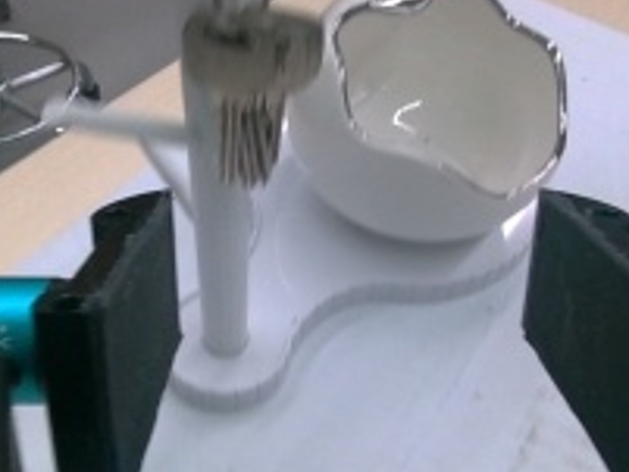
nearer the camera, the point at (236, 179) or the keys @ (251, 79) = The keys @ (251, 79)
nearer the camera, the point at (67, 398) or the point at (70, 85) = The point at (67, 398)
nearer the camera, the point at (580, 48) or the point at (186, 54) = The point at (186, 54)
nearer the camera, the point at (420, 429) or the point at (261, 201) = The point at (420, 429)
